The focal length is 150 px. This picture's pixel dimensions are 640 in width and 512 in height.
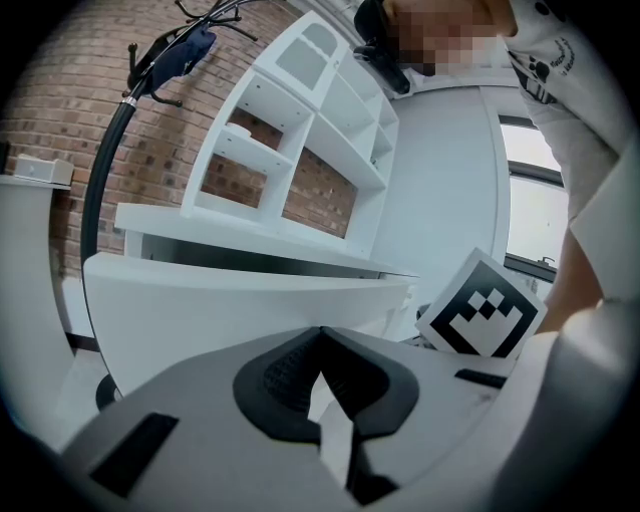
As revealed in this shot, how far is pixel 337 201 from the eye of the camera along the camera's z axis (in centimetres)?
113.4

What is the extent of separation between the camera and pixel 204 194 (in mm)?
499

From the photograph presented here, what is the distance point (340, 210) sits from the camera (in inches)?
46.48

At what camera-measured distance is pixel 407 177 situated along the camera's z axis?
1160 millimetres

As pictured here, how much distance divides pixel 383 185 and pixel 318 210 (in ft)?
1.630

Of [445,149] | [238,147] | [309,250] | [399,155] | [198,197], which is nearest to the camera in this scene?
[309,250]

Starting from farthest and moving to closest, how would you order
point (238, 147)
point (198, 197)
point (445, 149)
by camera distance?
point (445, 149)
point (198, 197)
point (238, 147)

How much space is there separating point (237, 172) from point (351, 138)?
0.759 m

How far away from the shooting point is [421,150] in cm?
107.2

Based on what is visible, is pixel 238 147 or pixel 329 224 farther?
pixel 329 224

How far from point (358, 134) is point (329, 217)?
61.8 centimetres

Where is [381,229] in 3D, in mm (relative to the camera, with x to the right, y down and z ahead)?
(550, -236, 1293)

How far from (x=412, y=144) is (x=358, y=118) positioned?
76.6 cm

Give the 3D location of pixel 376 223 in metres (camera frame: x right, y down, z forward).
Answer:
(0.401, -0.230, 1.028)

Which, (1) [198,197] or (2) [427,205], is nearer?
(1) [198,197]

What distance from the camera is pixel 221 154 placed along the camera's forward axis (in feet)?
1.568

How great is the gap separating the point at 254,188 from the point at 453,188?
4.621ft

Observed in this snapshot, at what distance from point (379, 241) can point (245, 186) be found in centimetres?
111.6

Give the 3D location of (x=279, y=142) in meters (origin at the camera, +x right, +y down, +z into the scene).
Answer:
(-0.225, -0.629, 0.709)

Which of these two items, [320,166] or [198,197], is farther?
[320,166]

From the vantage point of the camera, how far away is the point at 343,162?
0.833 m

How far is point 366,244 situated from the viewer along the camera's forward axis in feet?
3.509

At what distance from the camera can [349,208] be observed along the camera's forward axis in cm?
125.2
